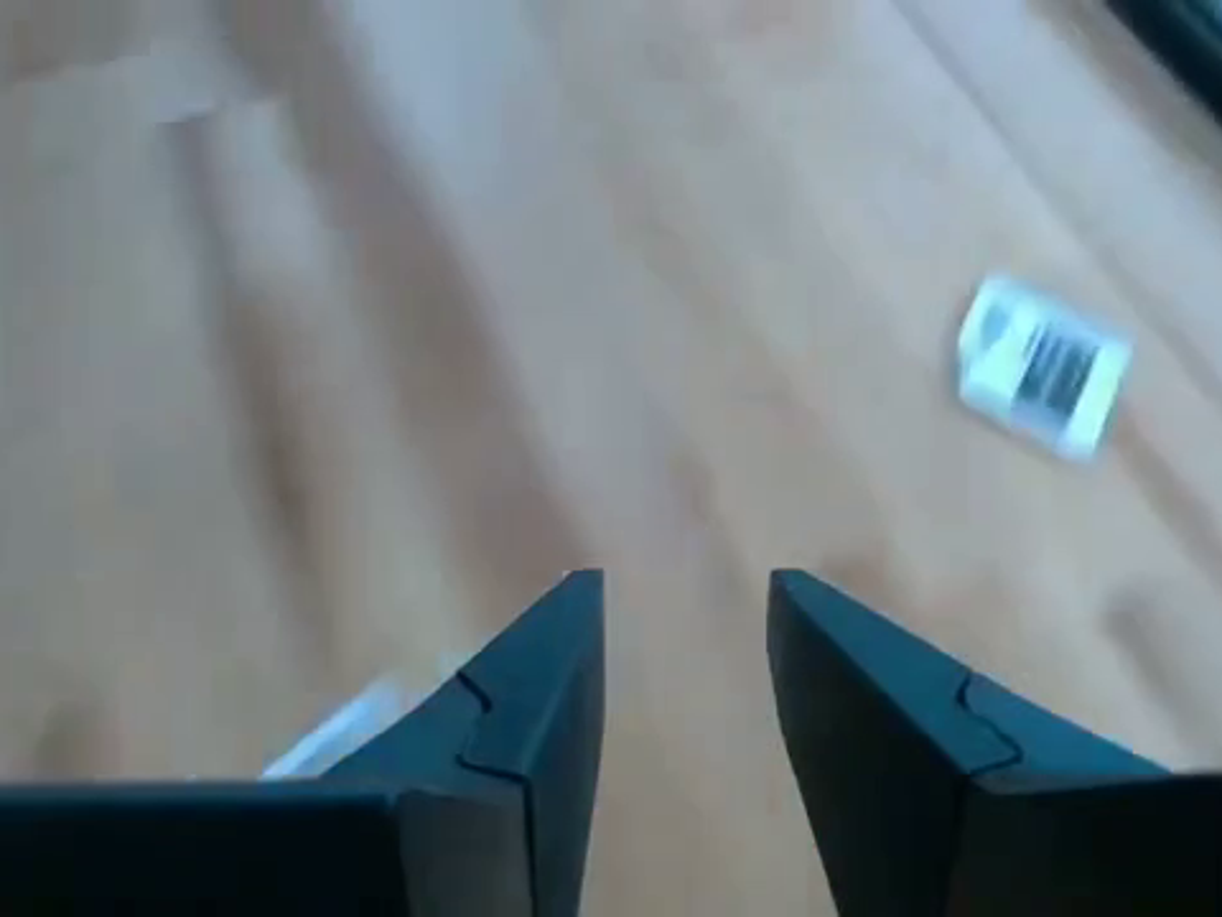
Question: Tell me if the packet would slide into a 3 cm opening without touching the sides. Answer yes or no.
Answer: no

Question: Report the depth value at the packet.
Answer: 28.4 cm

